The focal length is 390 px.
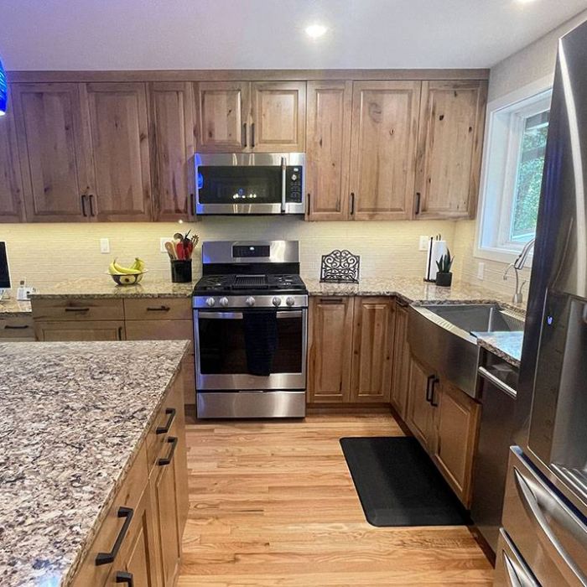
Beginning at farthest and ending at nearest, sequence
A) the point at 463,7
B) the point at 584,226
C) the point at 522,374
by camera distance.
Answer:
1. the point at 463,7
2. the point at 522,374
3. the point at 584,226

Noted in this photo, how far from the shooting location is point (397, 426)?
2.73 meters

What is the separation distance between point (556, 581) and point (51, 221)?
10.7ft

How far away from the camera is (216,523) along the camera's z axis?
73.1 inches

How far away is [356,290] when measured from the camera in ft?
8.86

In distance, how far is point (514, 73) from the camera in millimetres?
2416

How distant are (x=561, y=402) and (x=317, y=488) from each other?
56.4 inches

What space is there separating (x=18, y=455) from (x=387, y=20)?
2316 millimetres

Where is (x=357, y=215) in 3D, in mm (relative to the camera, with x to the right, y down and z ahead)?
(466, -569, 2861)

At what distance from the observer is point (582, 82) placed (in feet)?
2.95

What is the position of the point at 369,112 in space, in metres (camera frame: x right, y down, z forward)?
(0.53, -1.25, 2.73)

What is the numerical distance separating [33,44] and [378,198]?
2285 mm

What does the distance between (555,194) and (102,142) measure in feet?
9.03

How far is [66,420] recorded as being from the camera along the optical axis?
974mm

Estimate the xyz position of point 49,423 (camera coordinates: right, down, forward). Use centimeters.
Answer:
(-59, 32, 96)

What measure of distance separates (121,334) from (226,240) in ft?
3.47

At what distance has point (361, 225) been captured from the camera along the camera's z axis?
10.3ft

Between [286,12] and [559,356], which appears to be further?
[286,12]

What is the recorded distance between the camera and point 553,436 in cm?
104

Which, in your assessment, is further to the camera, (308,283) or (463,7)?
(308,283)

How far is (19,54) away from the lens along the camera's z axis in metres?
2.35

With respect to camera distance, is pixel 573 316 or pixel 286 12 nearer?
pixel 573 316

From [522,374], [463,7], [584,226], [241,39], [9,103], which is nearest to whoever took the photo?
[584,226]
